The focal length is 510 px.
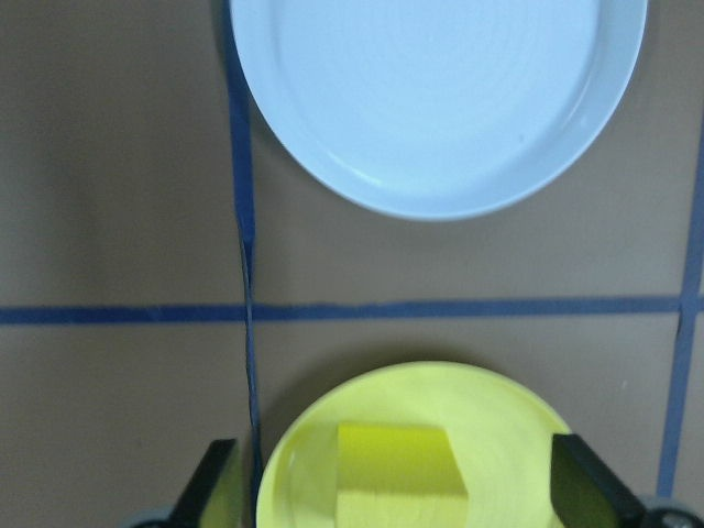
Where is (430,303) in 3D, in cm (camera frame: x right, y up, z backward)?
(4.0, -2.2, -27.6)

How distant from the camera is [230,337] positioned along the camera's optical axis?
0.28 meters

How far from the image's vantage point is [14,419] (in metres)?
0.29

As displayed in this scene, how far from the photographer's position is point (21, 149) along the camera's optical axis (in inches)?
10.14

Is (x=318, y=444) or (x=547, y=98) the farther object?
(x=318, y=444)

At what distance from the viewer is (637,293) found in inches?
10.90

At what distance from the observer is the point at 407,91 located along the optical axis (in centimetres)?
25.2

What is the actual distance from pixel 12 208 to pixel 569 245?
293mm

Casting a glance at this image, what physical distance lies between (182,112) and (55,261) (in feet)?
0.34

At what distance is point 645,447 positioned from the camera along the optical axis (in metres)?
0.29

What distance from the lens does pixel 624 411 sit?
11.36 inches

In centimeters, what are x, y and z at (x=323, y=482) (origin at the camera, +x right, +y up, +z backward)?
(-1.9, -12.5, -29.0)

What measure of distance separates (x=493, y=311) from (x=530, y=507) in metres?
0.12

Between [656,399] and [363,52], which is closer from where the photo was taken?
[363,52]

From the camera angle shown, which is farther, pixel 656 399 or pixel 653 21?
pixel 656 399

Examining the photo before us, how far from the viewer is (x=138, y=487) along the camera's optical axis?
0.969 ft

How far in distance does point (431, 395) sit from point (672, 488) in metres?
0.16

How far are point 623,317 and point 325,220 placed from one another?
0.17 m

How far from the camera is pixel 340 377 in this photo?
0.28 metres

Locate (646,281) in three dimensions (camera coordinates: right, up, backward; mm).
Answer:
(157, -10, -275)

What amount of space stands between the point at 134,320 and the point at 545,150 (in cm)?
23.3
